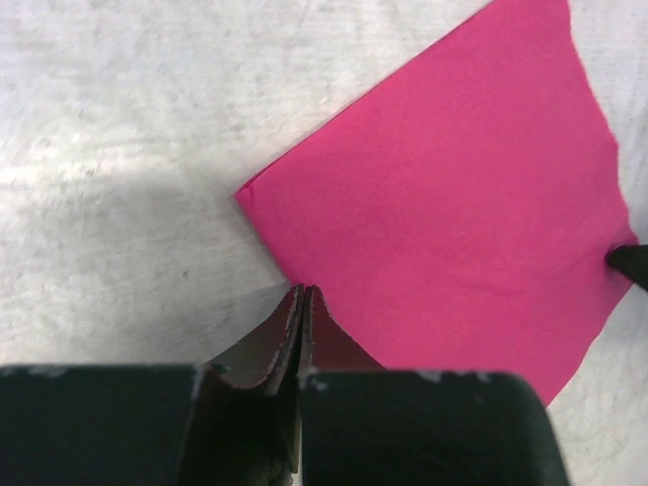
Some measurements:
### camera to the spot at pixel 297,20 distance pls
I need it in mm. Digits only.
146

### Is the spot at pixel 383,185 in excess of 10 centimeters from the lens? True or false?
true

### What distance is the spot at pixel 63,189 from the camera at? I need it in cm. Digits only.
11.9

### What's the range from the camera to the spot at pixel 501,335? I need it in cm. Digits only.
21.0

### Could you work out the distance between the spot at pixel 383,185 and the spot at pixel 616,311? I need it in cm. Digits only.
20.2

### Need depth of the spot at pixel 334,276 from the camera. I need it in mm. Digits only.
161

